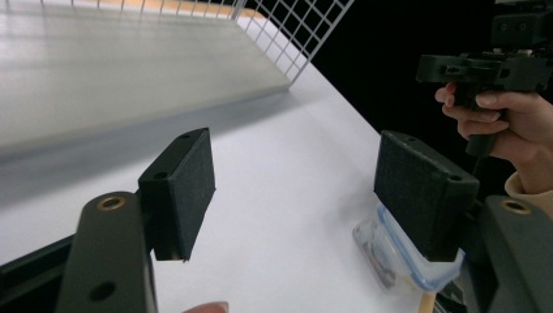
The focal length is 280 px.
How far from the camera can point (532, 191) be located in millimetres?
346

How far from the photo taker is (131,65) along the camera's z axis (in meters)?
0.279

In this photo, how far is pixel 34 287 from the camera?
0.056 meters

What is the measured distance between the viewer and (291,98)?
1.445 feet

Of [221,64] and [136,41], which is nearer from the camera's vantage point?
[136,41]

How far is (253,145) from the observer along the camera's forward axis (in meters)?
0.327

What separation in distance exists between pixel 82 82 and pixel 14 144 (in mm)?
76

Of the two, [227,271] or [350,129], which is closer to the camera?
[227,271]

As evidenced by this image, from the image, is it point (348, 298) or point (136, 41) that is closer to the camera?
point (348, 298)

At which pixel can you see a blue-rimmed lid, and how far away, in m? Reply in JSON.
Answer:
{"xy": [406, 260], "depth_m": 0.266}

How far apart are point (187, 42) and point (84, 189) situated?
9.00 inches

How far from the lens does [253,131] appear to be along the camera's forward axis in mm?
343

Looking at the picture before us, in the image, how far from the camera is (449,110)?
1.051 ft

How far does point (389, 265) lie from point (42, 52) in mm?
367

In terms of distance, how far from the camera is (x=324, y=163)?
38.0 centimetres

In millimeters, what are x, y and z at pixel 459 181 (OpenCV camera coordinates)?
(46, 6, 70)

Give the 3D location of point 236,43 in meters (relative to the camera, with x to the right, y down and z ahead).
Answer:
(-0.060, -0.169, 0.423)

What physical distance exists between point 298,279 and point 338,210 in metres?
0.112
